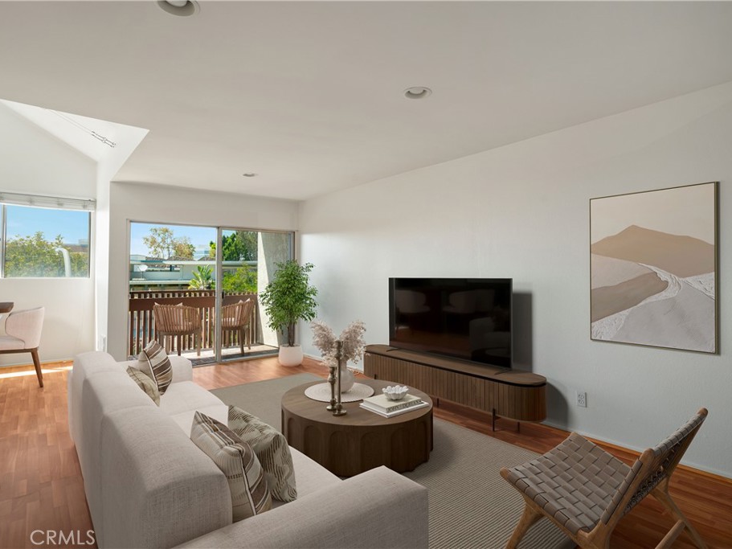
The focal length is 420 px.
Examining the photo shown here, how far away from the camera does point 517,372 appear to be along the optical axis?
141 inches

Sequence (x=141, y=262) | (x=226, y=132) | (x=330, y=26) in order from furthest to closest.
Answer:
(x=141, y=262) > (x=226, y=132) > (x=330, y=26)

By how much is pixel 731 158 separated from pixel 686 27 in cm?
106

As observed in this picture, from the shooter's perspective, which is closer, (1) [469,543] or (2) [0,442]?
(1) [469,543]

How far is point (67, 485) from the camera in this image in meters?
2.49

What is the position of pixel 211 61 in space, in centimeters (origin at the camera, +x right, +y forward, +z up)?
(-86, 227, 118)

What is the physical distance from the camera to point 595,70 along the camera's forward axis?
246cm

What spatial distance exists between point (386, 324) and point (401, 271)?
0.68 metres

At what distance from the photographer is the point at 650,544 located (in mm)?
2063

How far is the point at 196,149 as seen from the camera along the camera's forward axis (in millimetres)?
3874

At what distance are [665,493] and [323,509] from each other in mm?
1764

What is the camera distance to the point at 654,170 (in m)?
2.98

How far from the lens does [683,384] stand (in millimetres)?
2847

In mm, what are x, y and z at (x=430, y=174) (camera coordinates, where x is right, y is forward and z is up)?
(697, 4580, 1092)

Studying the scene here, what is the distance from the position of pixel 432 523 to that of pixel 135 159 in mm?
4158

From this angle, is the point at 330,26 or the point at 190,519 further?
the point at 330,26

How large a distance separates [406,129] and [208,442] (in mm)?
2790

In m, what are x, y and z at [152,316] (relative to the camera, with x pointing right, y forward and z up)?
(-2.87, 5.48, -0.56)

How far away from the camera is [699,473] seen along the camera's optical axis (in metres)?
2.75

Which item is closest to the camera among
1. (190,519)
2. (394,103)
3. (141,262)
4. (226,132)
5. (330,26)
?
(190,519)

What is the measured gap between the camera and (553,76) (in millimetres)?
2524

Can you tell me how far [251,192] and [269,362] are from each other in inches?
97.4

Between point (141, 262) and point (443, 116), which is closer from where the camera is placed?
point (443, 116)
